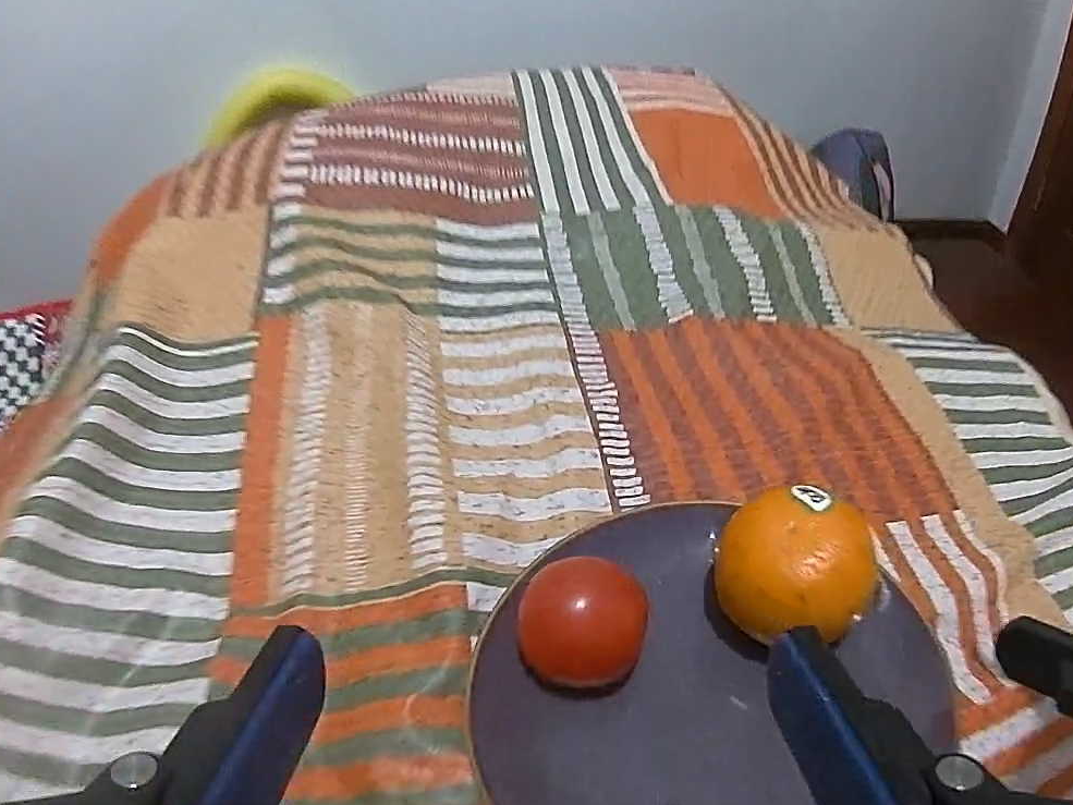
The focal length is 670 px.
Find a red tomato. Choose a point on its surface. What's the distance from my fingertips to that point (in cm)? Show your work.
Where the fingertips would meet: pixel (548, 631), depth ≈ 13.1 cm
Red tomato: pixel (586, 607), depth ≈ 23.2 cm
Ahead = object depth - fingertip depth = 23.2 - 13.1 = 10.1 cm
Right of the fingertips ≈ 1.3 cm
Down from the fingertips ≈ 1.8 cm
Distance = √(ahead² + right² + down²) = √(10.1² + 1.3² + 1.8²) = 10.3 cm
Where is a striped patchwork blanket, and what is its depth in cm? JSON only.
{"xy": [398, 341], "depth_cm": 36.4}
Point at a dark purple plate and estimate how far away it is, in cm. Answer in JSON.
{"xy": [658, 803], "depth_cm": 21.7}
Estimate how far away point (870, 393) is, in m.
0.37
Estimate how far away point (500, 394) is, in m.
0.36
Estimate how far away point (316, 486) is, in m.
0.31
